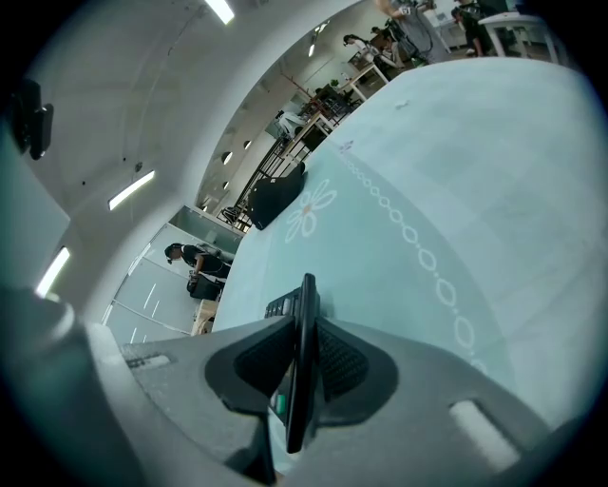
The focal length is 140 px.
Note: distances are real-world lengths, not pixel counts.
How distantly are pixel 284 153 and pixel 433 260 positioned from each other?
103.45 inches

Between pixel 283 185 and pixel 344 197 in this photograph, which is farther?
pixel 283 185

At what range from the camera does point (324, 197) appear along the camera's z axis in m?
0.266

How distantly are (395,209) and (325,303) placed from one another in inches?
4.89

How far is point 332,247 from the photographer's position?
184 mm

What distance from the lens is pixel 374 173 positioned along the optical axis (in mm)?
182

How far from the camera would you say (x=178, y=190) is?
318.2cm

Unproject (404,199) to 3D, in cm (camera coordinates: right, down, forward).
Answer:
(10.1, -4.6, 12.9)

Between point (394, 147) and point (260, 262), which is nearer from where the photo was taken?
point (394, 147)

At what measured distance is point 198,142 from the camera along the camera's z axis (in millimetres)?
2519

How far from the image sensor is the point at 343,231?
0.181 meters

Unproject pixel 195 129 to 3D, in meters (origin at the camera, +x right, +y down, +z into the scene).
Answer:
(-2.583, -2.656, 2.311)

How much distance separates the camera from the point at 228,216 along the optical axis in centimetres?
308.8

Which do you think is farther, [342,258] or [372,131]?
[372,131]

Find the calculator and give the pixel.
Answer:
(304, 315)

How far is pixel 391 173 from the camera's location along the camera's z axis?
15.6cm

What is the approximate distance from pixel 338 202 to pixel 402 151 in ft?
0.392

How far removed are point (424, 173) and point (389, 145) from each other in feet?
0.342
